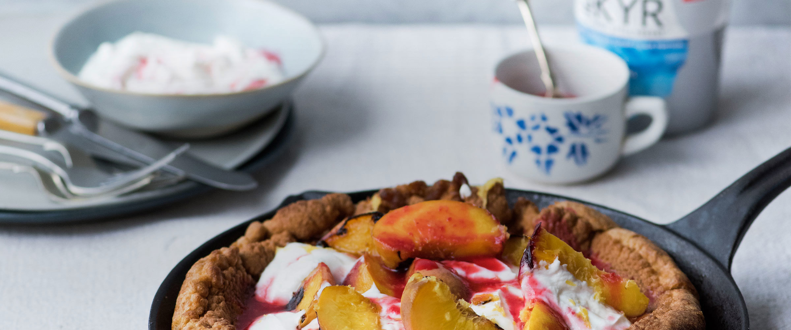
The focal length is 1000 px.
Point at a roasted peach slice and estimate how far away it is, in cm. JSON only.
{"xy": [437, 232], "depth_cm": 46.2}
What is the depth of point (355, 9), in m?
0.877
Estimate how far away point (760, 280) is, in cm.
54.0
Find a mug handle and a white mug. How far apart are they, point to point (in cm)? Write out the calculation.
Mug handle: pixel (653, 128), depth: about 62.9 cm
White mug: pixel (572, 118), depth: about 59.3 cm
Offset across the image: about 5.7 cm
Depth offset = 62.9 - 59.3 = 3.6 cm
Total distance = sqrt(offset across the image^2 + depth offset^2) = sqrt(5.7^2 + 3.6^2) = 6.7 cm
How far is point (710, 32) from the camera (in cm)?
62.9
